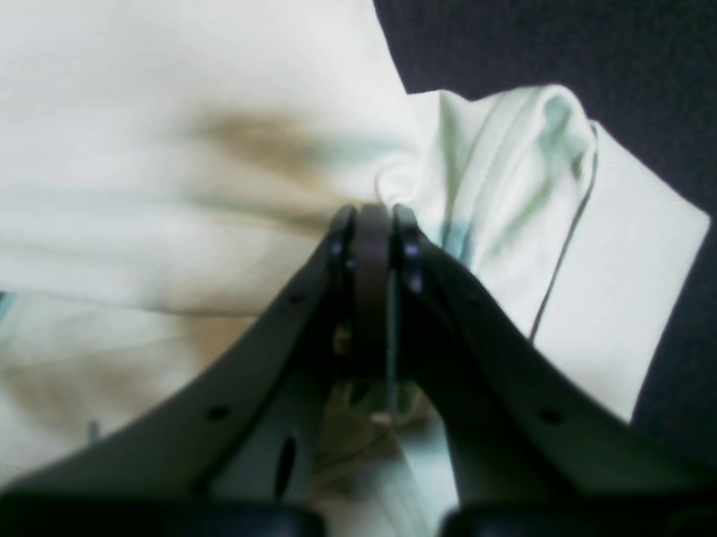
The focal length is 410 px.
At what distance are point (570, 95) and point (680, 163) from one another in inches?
1.52

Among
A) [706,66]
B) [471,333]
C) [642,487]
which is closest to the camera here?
[642,487]

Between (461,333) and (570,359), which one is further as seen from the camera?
(570,359)

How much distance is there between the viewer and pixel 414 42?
0.10 m

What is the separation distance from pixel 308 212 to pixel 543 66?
74 mm

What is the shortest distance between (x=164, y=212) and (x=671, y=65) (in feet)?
0.47

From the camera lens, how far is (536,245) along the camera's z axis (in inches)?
4.32

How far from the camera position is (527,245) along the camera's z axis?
11.0 centimetres

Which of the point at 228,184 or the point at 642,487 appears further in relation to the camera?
the point at 228,184

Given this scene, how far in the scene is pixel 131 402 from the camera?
12.5 cm

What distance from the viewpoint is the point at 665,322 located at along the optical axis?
119 mm

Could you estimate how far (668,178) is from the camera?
11.2cm

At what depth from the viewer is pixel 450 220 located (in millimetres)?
110

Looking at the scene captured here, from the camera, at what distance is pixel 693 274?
117mm

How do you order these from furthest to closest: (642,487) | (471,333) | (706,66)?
(706,66) > (471,333) > (642,487)

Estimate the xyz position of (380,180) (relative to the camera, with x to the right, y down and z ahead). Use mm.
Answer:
(6, -23, 109)

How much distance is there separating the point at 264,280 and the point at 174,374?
0.04 m

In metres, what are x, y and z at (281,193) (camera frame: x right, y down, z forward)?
(-0.021, -0.020, 0.113)

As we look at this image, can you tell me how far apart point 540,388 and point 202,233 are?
3.69 inches

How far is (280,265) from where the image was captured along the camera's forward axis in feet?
0.38

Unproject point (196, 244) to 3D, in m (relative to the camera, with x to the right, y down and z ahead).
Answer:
(-0.045, -0.007, 0.116)

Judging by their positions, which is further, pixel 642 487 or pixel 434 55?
pixel 434 55

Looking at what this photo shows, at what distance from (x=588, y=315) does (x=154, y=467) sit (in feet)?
0.37
